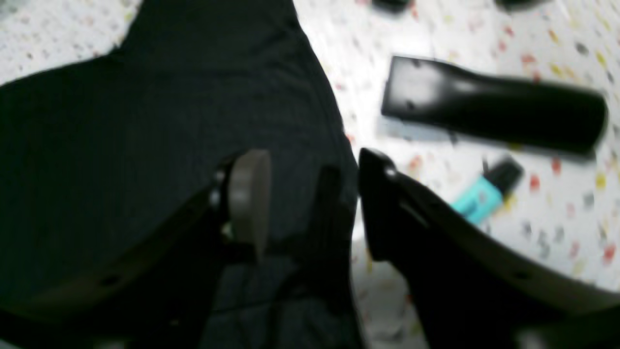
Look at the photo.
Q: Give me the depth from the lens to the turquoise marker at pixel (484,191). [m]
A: About 0.220 m.
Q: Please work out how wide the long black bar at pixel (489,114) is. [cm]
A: About 5.1 cm.
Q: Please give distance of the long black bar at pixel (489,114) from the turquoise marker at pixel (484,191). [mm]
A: About 65 mm.
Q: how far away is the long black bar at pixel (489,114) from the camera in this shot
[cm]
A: About 22.4 cm.
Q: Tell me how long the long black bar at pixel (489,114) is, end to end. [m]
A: About 0.174 m.
